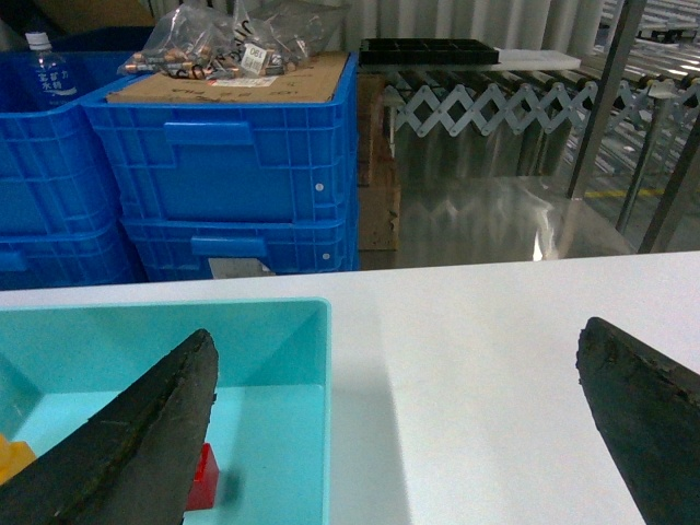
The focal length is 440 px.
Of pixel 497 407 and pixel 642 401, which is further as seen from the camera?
pixel 497 407

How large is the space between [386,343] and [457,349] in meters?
0.076

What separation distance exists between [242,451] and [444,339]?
237mm

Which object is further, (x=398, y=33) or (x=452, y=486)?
(x=398, y=33)

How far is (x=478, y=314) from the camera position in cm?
51.9

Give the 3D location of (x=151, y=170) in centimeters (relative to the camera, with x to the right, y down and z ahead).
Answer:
(-26.7, -13.4, 56.9)

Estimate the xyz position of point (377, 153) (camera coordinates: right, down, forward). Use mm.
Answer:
(55, -306, 1127)

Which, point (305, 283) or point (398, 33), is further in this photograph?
point (398, 33)

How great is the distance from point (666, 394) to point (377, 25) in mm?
2080

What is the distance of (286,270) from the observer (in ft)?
2.110

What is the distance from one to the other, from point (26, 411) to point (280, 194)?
356mm

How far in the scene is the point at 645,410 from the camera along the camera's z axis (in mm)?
80

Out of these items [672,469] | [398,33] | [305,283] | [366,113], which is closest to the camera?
[672,469]

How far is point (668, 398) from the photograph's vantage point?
0.075 m

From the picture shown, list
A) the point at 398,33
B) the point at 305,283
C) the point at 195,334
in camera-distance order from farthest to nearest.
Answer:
the point at 398,33, the point at 305,283, the point at 195,334

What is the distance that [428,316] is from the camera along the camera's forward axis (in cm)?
51.4

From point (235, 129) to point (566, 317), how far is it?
44.9 centimetres

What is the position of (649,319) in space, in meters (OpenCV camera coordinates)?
(0.343, 0.056, 0.512)

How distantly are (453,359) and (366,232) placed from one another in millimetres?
674

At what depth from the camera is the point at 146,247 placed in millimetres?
635

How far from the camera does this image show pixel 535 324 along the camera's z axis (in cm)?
50.4

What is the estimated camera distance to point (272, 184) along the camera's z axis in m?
0.574

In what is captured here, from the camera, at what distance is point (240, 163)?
0.557m
